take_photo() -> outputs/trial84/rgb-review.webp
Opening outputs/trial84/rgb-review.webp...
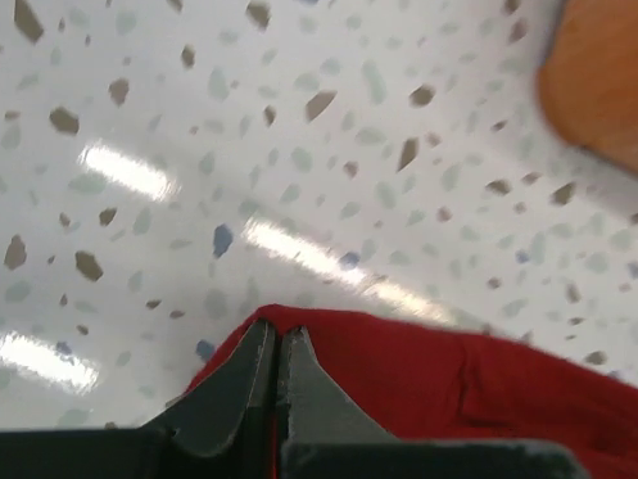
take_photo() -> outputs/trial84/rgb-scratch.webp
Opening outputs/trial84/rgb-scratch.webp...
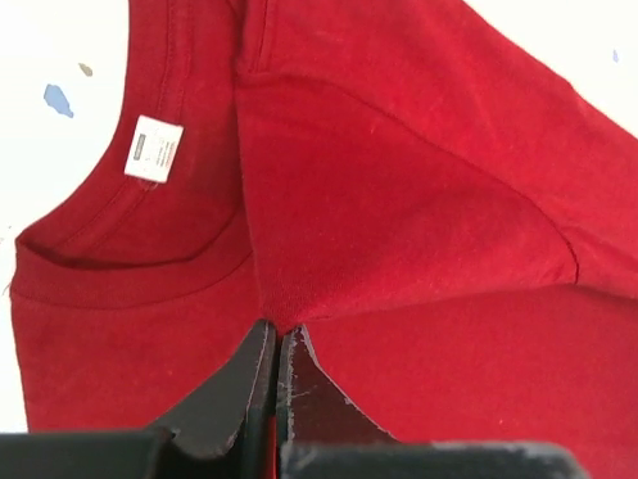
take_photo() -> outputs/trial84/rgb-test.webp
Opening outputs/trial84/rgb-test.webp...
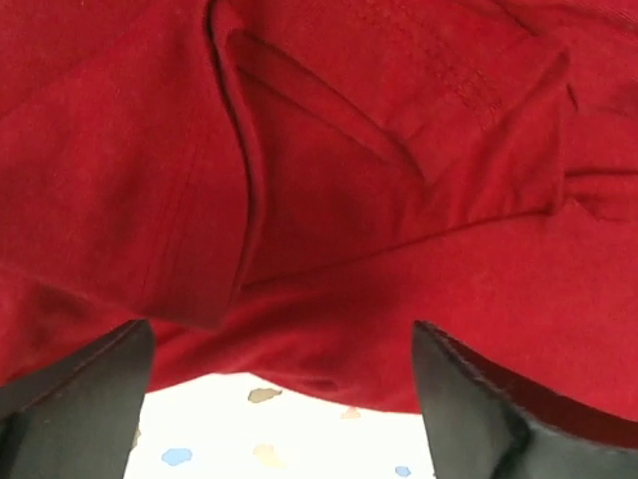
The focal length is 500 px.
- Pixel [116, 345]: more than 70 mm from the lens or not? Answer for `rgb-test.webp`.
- yes
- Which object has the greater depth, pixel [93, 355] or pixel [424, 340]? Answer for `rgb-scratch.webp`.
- pixel [424, 340]
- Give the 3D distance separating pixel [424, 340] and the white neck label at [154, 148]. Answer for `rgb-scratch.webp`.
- about 193 mm
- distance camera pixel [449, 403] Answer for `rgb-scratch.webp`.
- about 332 mm
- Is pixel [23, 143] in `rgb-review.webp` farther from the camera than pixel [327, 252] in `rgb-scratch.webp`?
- yes
